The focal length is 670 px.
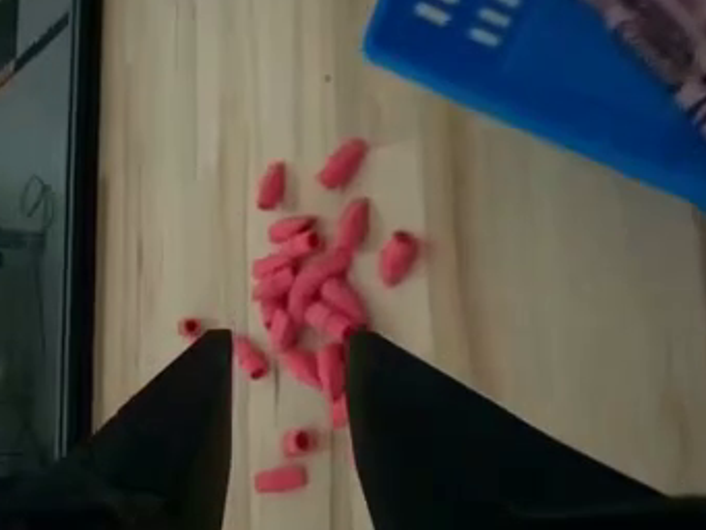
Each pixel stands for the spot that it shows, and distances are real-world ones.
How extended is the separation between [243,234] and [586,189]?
0.587 ft

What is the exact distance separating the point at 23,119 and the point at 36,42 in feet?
1.197

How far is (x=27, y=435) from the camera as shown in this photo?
2.524 meters

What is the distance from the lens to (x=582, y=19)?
0.228m

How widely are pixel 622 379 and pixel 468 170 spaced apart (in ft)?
0.291

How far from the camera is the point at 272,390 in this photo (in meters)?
0.324

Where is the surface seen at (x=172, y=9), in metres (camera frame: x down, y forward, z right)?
(-0.167, 0.421, -0.117)

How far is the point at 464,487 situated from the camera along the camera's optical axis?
68mm

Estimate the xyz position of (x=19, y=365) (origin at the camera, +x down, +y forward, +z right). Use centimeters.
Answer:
(42.5, 263.6, -139.5)

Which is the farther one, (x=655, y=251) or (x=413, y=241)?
(x=413, y=241)

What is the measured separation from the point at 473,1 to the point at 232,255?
183 mm

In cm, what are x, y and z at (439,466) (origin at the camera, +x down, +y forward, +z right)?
(2.1, 7.3, 0.9)

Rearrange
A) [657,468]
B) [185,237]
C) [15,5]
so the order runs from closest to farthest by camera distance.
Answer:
[657,468] → [185,237] → [15,5]

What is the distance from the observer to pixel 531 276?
0.239m

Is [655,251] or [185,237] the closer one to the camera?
[655,251]

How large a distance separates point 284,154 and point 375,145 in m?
0.060

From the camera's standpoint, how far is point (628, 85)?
21.7cm

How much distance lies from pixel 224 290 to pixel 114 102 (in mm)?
204

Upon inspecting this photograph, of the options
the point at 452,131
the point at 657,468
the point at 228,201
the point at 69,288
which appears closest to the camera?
the point at 657,468

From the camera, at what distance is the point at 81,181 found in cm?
47.5

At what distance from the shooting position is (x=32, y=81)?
2916 mm

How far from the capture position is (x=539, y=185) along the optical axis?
0.239 metres
